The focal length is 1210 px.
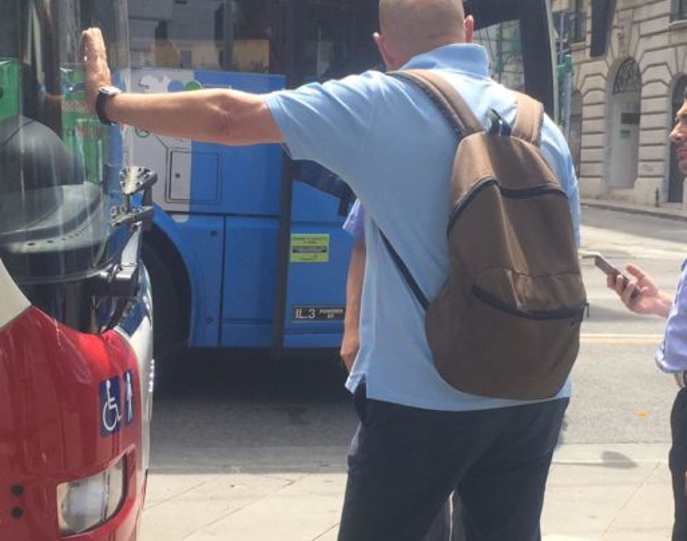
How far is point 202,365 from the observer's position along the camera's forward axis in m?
8.95

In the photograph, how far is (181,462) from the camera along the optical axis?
6266 millimetres

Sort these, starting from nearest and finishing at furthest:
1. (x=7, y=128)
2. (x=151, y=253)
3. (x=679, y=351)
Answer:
(x=7, y=128) → (x=679, y=351) → (x=151, y=253)

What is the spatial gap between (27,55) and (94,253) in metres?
0.48

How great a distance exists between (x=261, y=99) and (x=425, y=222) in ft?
1.38

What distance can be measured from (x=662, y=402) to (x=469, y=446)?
6.20 m

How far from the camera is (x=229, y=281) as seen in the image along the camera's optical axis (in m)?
7.39

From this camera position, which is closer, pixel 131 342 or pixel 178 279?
pixel 131 342

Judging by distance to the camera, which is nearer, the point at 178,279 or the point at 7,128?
the point at 7,128

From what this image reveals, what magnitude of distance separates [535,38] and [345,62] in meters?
1.23

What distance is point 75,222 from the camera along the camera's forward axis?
272 cm

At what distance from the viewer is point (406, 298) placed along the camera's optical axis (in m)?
2.54

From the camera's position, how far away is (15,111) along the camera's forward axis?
2.51m

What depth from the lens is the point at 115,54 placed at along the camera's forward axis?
3.84 m

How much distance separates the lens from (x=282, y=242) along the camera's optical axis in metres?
7.29

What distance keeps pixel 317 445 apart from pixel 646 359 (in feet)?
13.5

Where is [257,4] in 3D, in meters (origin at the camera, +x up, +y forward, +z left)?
(1.63, 7.45, 0.53)

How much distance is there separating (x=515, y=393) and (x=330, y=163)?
60 centimetres

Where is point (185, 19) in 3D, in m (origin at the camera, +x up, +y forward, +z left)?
(1.53, 7.36, 0.97)

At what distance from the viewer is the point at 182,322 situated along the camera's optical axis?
24.7 feet

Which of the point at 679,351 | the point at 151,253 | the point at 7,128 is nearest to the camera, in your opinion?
the point at 7,128

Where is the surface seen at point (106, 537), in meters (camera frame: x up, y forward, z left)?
(-0.58, 2.60, 0.52)
